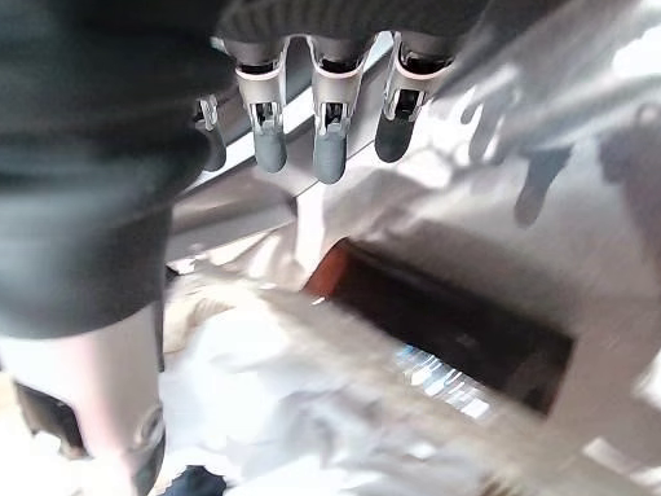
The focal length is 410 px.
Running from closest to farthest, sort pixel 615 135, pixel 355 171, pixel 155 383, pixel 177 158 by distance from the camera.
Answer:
pixel 177 158, pixel 155 383, pixel 615 135, pixel 355 171

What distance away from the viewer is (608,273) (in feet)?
1.63

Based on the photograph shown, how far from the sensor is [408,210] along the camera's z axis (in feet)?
2.15

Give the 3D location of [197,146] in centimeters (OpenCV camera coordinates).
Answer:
(-2.1, -1.6, 6.4)

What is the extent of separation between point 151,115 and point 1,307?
3.9 centimetres

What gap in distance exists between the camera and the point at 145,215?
6.0cm

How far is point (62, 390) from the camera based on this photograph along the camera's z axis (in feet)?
0.23

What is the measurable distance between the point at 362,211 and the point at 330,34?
24.98 inches

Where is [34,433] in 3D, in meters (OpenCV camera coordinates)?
(-0.059, 0.037, 0.074)

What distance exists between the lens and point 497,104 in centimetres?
53.3

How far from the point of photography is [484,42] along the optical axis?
52.3 cm

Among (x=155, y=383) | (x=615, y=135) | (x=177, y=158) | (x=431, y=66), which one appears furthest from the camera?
(x=615, y=135)

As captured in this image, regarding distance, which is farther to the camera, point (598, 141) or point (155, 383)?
point (598, 141)

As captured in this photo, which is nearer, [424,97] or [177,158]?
[177,158]

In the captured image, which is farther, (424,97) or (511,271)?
(511,271)

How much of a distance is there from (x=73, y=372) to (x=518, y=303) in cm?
58.9

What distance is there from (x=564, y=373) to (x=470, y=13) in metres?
0.52

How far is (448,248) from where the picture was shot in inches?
24.69

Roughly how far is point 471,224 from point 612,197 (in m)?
0.16

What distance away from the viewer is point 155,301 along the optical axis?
0.242 feet

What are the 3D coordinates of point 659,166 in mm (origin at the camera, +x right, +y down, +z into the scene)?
(320, -79, 447)

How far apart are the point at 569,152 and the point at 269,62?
460mm

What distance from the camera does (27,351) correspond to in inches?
2.56
